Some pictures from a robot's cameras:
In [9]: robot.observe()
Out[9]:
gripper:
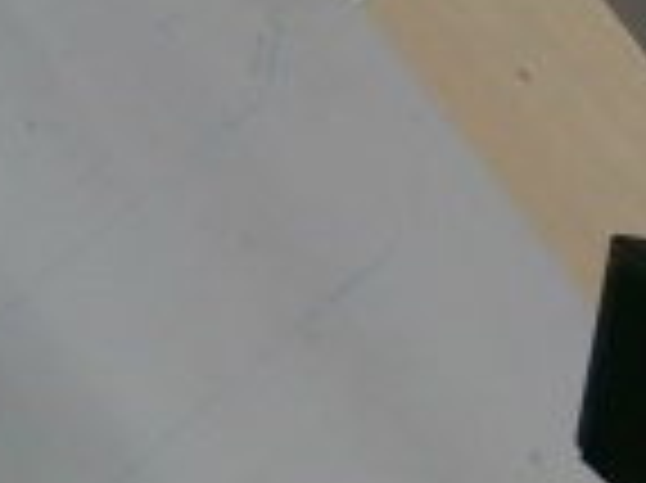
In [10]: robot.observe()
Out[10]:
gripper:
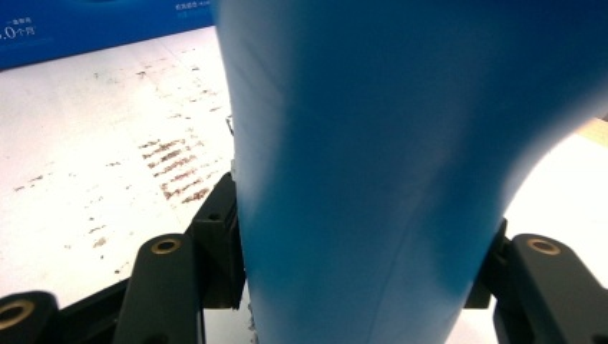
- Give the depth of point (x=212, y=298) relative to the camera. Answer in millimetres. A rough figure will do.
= 78
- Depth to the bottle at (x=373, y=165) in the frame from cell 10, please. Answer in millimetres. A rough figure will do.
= 46
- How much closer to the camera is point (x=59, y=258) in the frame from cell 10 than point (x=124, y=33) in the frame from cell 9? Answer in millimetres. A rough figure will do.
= 192
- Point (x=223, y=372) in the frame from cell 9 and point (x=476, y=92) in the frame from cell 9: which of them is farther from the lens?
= point (x=476, y=92) in the frame from cell 9
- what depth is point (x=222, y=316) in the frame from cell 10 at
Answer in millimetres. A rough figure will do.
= 129
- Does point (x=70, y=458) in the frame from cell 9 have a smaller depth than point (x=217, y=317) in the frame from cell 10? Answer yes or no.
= no
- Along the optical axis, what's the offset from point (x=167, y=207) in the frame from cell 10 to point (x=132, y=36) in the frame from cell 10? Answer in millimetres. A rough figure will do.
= 166
